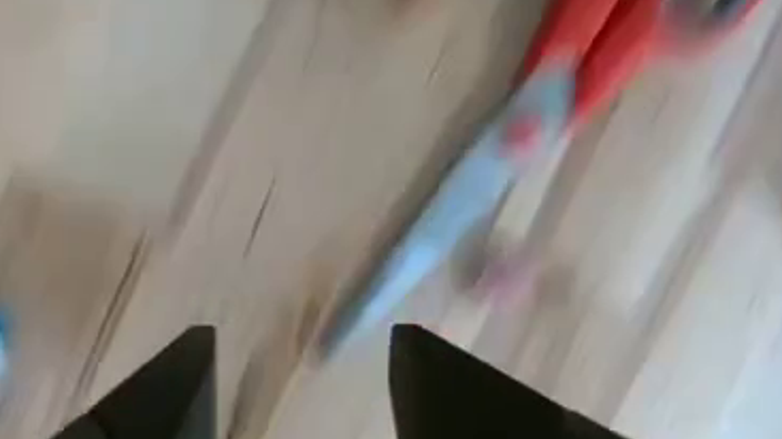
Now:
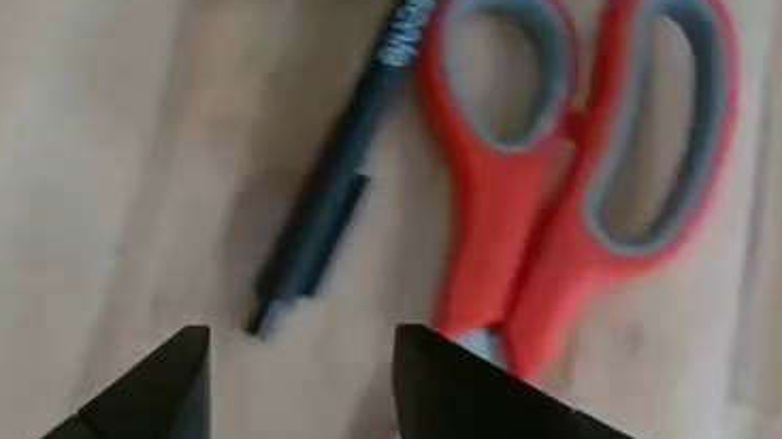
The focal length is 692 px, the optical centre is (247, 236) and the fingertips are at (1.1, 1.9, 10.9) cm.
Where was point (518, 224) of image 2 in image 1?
out of view
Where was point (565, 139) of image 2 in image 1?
out of view
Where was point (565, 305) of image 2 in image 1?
[623, 68]
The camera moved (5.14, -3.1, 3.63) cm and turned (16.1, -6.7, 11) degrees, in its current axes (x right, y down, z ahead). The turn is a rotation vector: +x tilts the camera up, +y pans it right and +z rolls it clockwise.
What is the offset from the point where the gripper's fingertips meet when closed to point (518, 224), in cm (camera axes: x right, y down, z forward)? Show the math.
Same point in image 1: out of view, so can't triangulate
Estimated depth ≈ 14.8 cm
Right of the camera = (x - centre x) * depth / focal length = (518 - 247) * 14.8 / 692 = 5.8 cm
Down from the camera = (y - centre y) * depth / focal length = (224 - 236) * 14.8 / 692 = -0.3 cm
Offset = (right, down, depth) - fingertips = (5.8, -0.3, 14.8) - (1.1, 1.9, 10.9) = (4.7, -2.2, 3.9) cm
Between the fingers? no
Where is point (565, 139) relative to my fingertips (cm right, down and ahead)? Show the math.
Same point in image 1: out of view, so can't triangulate
Estimated depth ≈ 15.6 cm
Right of the camera = (x - centre x) * depth / focal length = (565 - 247) * 15.6 / 692 = 7.2 cm
Down from the camera = (y - centre y) * depth / focal length = (139 - 236) * 15.6 / 692 = -2.2 cm
Offset = (right, down, depth) - fingertips = (7.2, -2.2, 15.6) - (1.1, 1.9, 10.9) = (6.1, -4.1, 4.7) cm
Between the fingers? no
